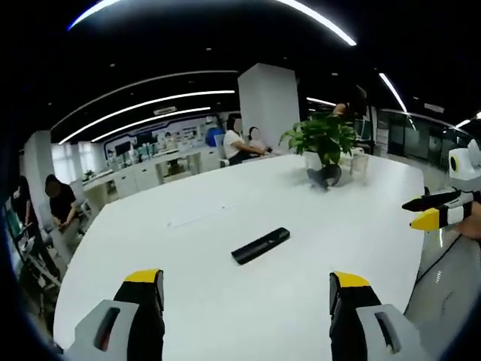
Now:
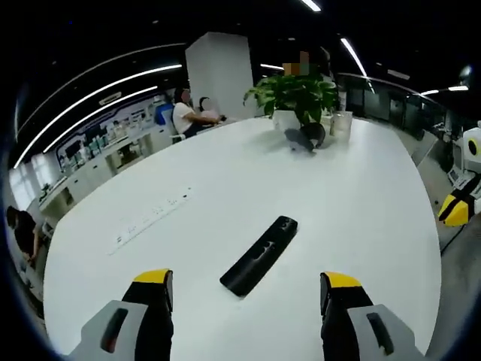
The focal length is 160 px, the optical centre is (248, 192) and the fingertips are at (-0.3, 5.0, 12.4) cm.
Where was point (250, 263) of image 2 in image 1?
[252, 247]
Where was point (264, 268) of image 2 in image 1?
[260, 253]
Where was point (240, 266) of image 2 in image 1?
[246, 248]
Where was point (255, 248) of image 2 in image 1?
[259, 241]
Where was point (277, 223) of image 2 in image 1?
[278, 231]
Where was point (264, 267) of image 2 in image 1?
[260, 252]
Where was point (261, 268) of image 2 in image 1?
[259, 251]
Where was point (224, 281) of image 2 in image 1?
[234, 254]
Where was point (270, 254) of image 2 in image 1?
[266, 246]
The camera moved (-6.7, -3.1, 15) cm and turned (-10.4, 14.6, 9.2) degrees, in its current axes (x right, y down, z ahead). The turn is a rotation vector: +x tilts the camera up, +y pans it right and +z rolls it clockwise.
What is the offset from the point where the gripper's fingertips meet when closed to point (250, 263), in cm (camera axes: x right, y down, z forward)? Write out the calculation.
Match in image 1: (252, 247)
Lens distortion: small
Without the rotation = (252, 247) rotated by (10.4, -14.6, -9.2) degrees = (218, 219)
Disparity in y = 219 − 263 = -44 px
Pixels from centre = 219 − 192 = 27 px
Depth = (focal length × move down − pixels from centre × move ahead) ÷ disparity = (160 × (-3.1) − 27 × 15) ÷ (-44) = (-496 − 405) ÷ (-44) = -901 ÷ (-44) = 20.5 cm
Right of the camera ≈ 0.2 cm
Down from the camera ≈ 9.8 cm
Offset = (right, down, depth) − fingertips = (0.2, 9.8, 20.5) − (-0.3, 5.0, 12.4) = (0.5, 4.8, 8.1) cm
Would the fingertips close on that exact spot? no
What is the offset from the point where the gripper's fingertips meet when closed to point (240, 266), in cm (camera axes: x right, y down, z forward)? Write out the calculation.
Match in image 1: (246, 248)
Lens distortion: small
Without the rotation = (246, 248) rotated by (10.4, -14.6, -9.2) degrees = (212, 221)
Disparity in y = 221 − 266 = -45 px
Pixels from centre = 221 − 192 = 29 px
Depth = (focal length × move down − pixels from centre × move ahead) ÷ disparity = (160 × (-3.1) − 29 × 15) ÷ (-45) = (-496 − 435) ÷ (-45) = -931 ÷ (-45) = 20.7 cm
Right of the camera ≈ -1.1 cm
Down from the camera ≈ 10.4 cm
Offset = (right, down, depth) − fingertips = (-1.1, 10.4, 20.7) − (-0.3, 5.0, 12.4) = (-0.8, 5.4, 8.3) cm
Would the fingertips close on that exact spot? no
